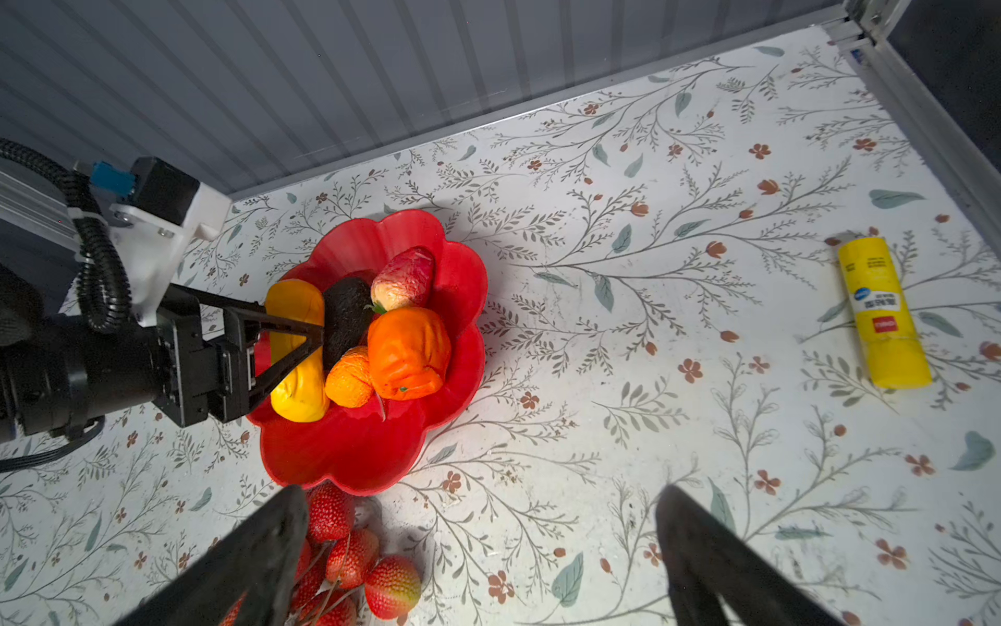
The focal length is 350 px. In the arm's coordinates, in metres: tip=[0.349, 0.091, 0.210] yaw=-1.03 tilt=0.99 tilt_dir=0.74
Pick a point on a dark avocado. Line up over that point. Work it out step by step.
Dark avocado: at (344, 320)
Where the gripper would land: (557, 505)
Gap right in the picture ≈ -0.182 m
Gap up in the picture ≈ 0.150 m
Picture right, in the arm's axes = (cos(yaw), sin(yaw)) = (cos(-1.03), sin(-1.03)) = (0.515, -0.857)
Picture up, in the arm's axes = (-sin(yaw), cos(yaw)) = (0.857, 0.515)
Move = gap right × picture right + gap up × picture up = -0.182 × (0.515, -0.857) + 0.150 × (0.857, 0.515) = (0.035, 0.233) m
Target = tip + move = (0.349, 0.091) + (0.035, 0.233) = (0.384, 0.324) m
Length of the move = √(0.035² + 0.233²) = 0.236 m
Lined up already (within 0.02 m)? 0.236 ≥ 0.02, so no
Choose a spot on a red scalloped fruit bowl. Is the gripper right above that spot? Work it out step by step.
Red scalloped fruit bowl: at (357, 450)
Where the gripper would land: (557, 505)
Gap right in the picture ≈ -0.165 m
Gap up in the picture ≈ 0.042 m
Picture right, in the arm's axes = (cos(yaw), sin(yaw)) = (cos(-1.03), sin(-1.03)) = (0.515, -0.857)
Picture up, in the arm's axes = (-sin(yaw), cos(yaw)) = (0.857, 0.515)
Move = gap right × picture right + gap up × picture up = -0.165 × (0.515, -0.857) + 0.042 × (0.857, 0.515) = (-0.049, 0.163) m
Target = tip + move = (0.349, 0.091) + (-0.049, 0.163) = (0.300, 0.254) m
Length of the move = √((-0.049)² + 0.163²) = 0.170 m
Lined up (within 0.02 m)? 0.170 ≥ 0.02, so no
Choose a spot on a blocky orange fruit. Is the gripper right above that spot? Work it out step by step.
Blocky orange fruit: at (408, 352)
Where the gripper would land: (557, 505)
Gap right in the picture ≈ -0.096 m
Gap up in the picture ≈ 0.100 m
Picture right, in the arm's axes = (cos(yaw), sin(yaw)) = (cos(-1.03), sin(-1.03)) = (0.515, -0.857)
Picture up, in the arm's axes = (-sin(yaw), cos(yaw)) = (0.857, 0.515)
Move = gap right × picture right + gap up × picture up = -0.096 × (0.515, -0.857) + 0.100 × (0.857, 0.515) = (0.036, 0.134) m
Target = tip + move = (0.349, 0.091) + (0.036, 0.134) = (0.385, 0.225) m
Length of the move = √(0.036² + 0.134²) = 0.139 m
Lined up (within 0.02 m)? 0.139 ≥ 0.02, so no
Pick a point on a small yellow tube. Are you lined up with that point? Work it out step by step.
Small yellow tube: at (882, 314)
Where the gripper would land: (557, 505)
Gap right in the picture ≈ 0.226 m
Gap up in the picture ≈ 0.101 m
Picture right, in the arm's axes = (cos(yaw), sin(yaw)) = (cos(-1.03), sin(-1.03)) = (0.515, -0.857)
Picture up, in the arm's axes = (-sin(yaw), cos(yaw)) = (0.857, 0.515)
Move = gap right × picture right + gap up × picture up = 0.226 × (0.515, -0.857) + 0.101 × (0.857, 0.515) = (0.203, -0.142) m
Target = tip + move = (0.349, 0.091) + (0.203, -0.142) = (0.552, -0.051) m
Length of the move = √(0.203² + (-0.142)²) = 0.248 m
Lined up (within 0.02 m)? 0.248 ≥ 0.02, so no
